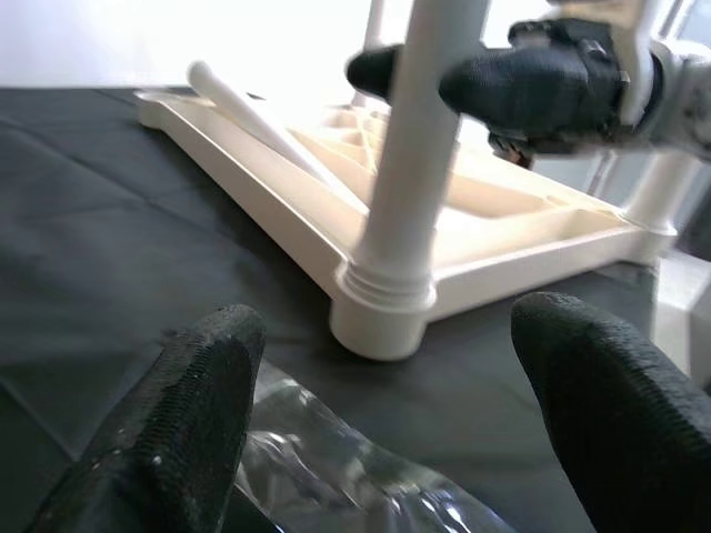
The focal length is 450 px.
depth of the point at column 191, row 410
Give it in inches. ~2.5 inches
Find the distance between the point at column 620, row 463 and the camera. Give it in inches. ~2.6 inches
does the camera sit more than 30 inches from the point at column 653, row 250 no
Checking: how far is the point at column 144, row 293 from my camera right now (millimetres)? ~268 millimetres
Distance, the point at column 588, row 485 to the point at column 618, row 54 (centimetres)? ~21.8 centimetres
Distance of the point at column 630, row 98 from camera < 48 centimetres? yes
